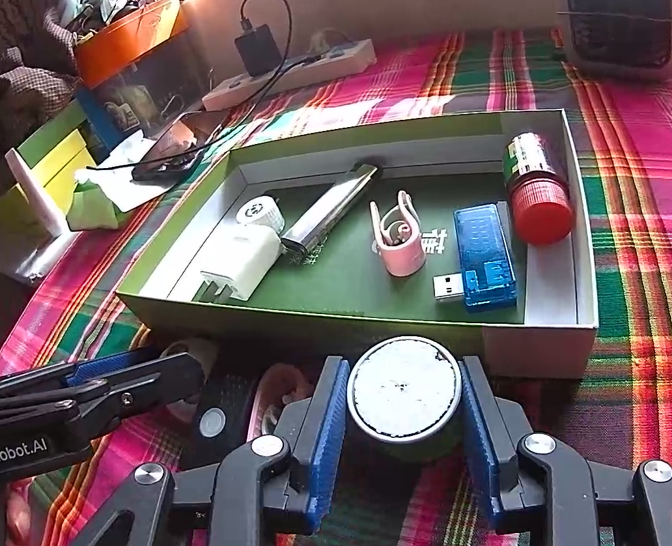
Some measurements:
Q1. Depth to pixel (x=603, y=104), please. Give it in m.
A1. 0.243 m.

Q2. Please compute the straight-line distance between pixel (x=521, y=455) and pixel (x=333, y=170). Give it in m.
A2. It's about 0.237 m.

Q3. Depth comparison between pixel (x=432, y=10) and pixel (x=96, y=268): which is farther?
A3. That's pixel (x=432, y=10).

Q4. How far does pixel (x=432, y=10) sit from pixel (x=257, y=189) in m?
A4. 0.383 m

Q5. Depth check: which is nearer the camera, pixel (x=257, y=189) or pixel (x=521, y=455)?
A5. That's pixel (x=521, y=455).

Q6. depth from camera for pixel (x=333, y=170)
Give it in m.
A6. 0.277 m from the camera.

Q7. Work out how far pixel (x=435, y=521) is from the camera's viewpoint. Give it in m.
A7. About 0.114 m.

